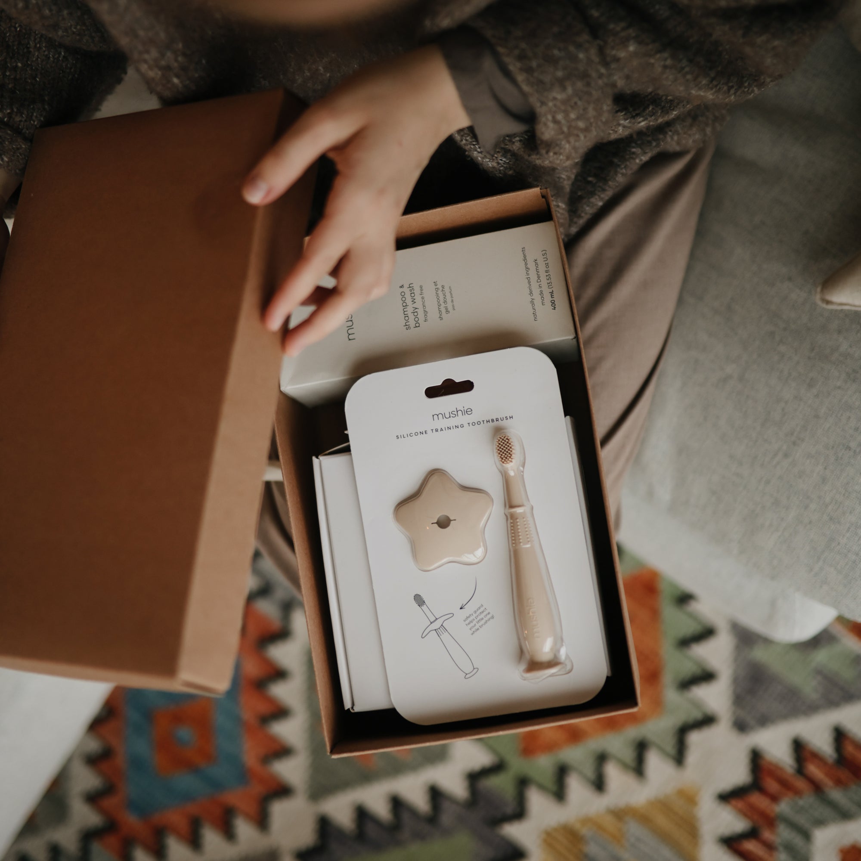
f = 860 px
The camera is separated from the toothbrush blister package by 46.4 cm.
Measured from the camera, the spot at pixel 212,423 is 37.0 cm away.
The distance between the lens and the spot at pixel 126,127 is 42.0 cm.
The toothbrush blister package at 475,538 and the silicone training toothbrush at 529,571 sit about 3.4 cm from each other.
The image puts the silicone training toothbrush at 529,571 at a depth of 45.6 cm.
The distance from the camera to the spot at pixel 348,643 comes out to 48.4 cm.
